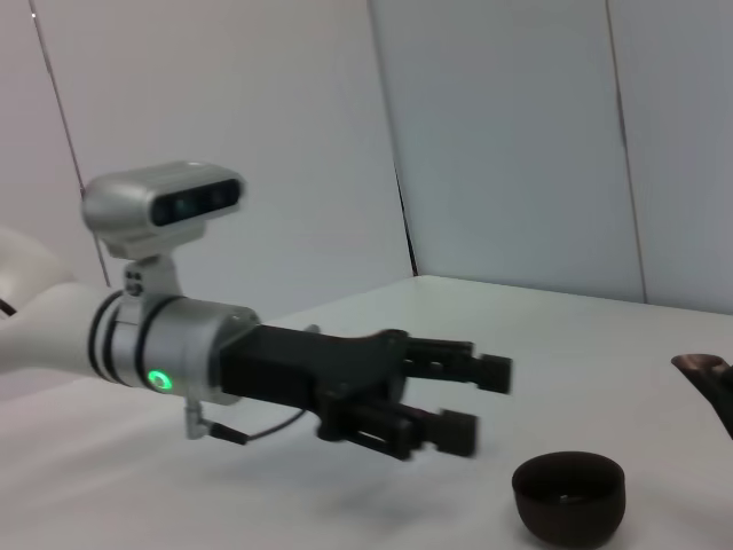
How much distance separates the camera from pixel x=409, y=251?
approx. 100.2 centimeters
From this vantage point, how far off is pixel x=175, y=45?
approx. 80.4 centimeters
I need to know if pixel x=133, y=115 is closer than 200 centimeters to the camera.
yes
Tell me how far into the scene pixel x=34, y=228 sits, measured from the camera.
approx. 76.0 centimeters
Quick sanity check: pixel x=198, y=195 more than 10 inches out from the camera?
yes
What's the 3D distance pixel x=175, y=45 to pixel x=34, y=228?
approx. 25.9 centimeters
